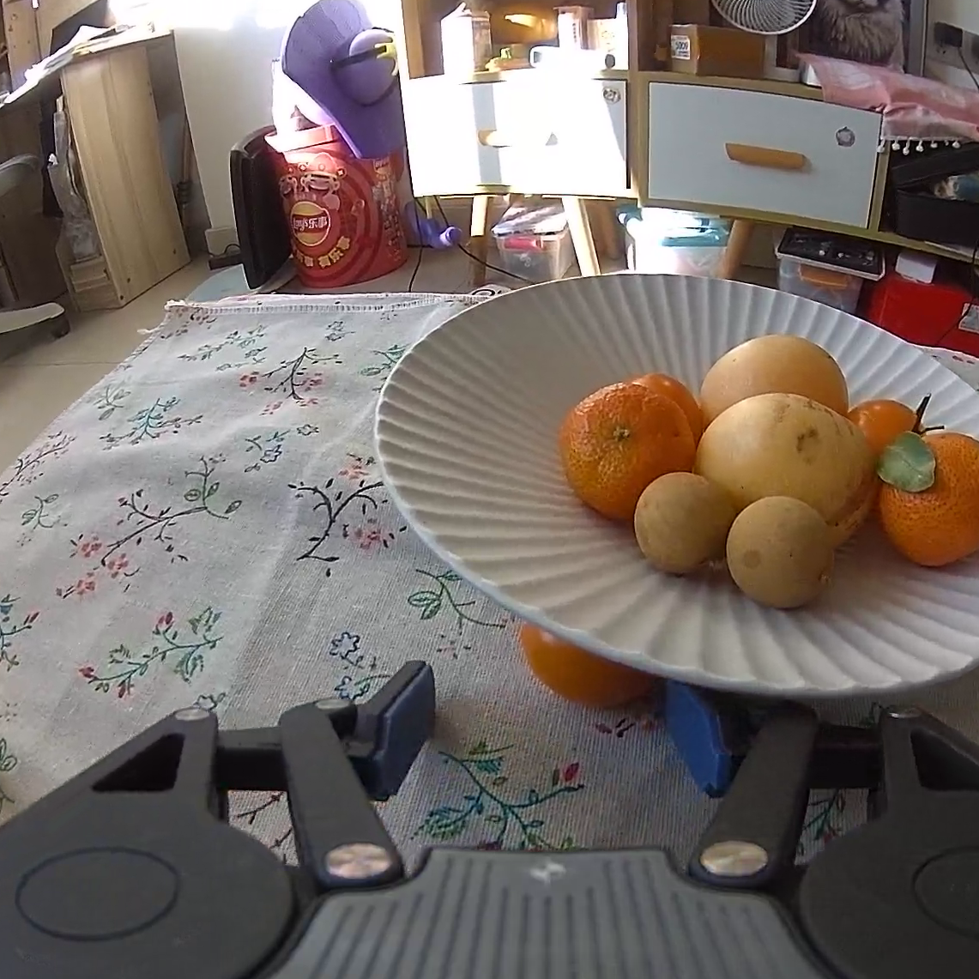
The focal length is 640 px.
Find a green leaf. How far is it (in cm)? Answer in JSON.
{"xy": [909, 461], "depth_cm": 14.1}
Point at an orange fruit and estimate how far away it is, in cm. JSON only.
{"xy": [624, 438], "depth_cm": 16.8}
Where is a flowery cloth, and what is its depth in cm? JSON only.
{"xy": [204, 538], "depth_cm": 20.8}
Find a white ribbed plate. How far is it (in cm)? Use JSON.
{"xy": [471, 410], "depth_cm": 19.9}
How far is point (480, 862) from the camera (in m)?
0.052
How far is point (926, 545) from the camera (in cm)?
14.0
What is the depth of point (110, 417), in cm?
27.2
